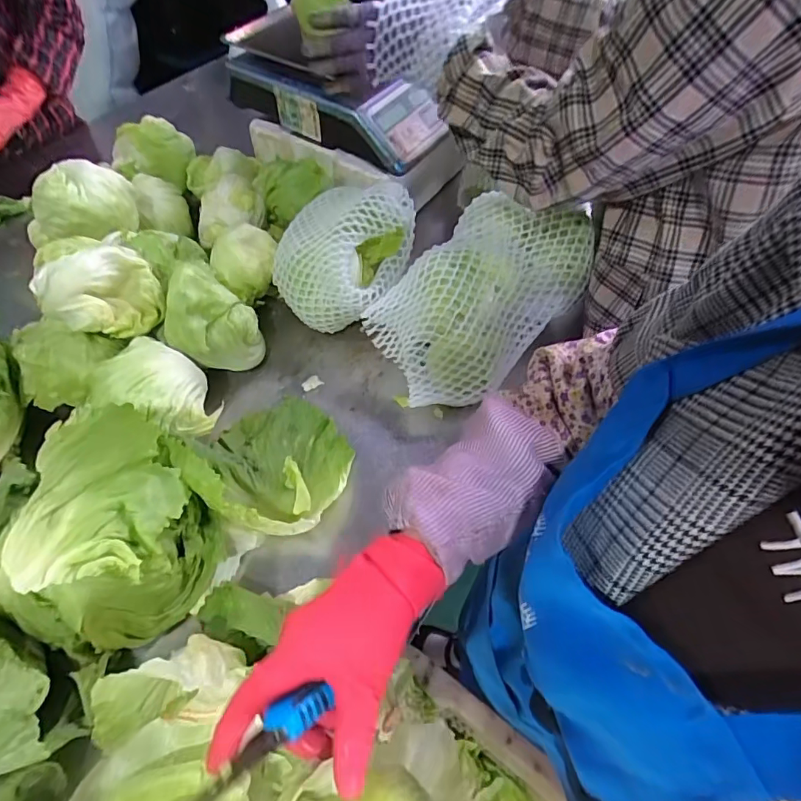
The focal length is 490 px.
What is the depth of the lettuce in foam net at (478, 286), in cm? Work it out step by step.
Edge pixels: (589, 217), (408, 405)
Actual size: about 34.8 cm
Size in pixels = sqrt((589 - 408)^2 + (405 - 217)^2) = 261 px
Depth = focal length * actual size / size in pixels = 490 * 34.8 / 261 = 65.3 cm
